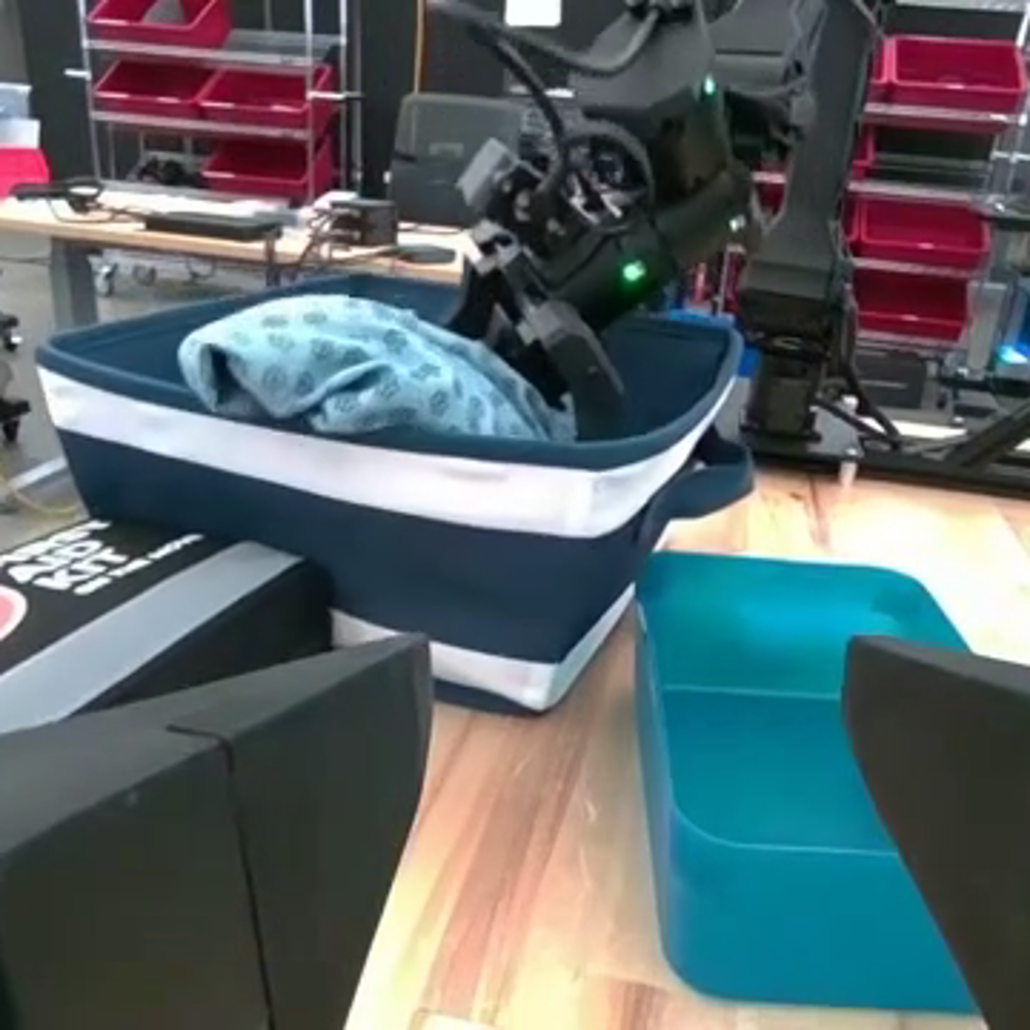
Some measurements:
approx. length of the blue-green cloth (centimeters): 13.4
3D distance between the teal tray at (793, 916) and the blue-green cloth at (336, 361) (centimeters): 24.3
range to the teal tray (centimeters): 26.0
